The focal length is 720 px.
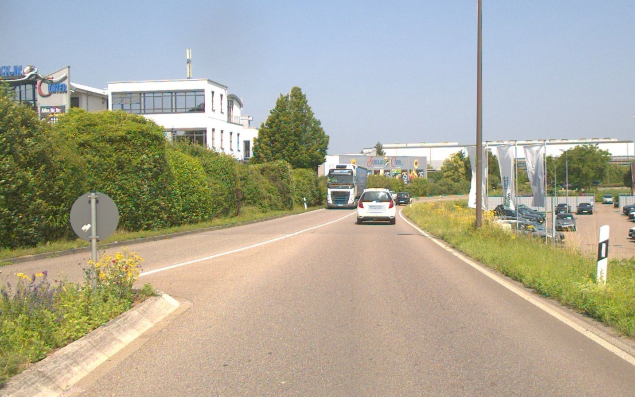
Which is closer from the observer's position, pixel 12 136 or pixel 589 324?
pixel 589 324

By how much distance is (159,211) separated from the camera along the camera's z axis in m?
25.5

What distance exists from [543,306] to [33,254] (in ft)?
41.0

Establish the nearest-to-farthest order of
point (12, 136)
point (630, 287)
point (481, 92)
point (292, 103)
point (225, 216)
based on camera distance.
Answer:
1. point (630, 287)
2. point (12, 136)
3. point (481, 92)
4. point (225, 216)
5. point (292, 103)

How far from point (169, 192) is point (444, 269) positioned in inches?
605

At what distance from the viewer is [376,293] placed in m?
10.3

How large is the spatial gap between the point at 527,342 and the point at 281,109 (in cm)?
6203

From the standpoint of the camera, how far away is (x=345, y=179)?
66.5 metres

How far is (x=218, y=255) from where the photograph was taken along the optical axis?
1664 cm

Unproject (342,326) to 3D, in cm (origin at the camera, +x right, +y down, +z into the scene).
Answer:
(27, 132, 779)

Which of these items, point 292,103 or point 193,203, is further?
point 292,103

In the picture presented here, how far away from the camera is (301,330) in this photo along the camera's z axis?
7.57 metres

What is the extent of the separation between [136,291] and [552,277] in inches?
234

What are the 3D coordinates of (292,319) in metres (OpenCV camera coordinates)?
(-0.29, 1.33, 8.30)

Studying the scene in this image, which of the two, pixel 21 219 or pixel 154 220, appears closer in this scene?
pixel 21 219

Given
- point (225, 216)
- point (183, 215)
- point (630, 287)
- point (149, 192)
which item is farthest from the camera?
point (225, 216)

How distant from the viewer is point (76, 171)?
66.9ft

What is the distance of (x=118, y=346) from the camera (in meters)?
6.80

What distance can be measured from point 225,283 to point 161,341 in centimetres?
409

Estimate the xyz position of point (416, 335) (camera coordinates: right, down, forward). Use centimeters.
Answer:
(103, 135, 738)

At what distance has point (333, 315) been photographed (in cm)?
850

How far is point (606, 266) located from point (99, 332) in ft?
28.8

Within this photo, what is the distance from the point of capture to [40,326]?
6.70 meters
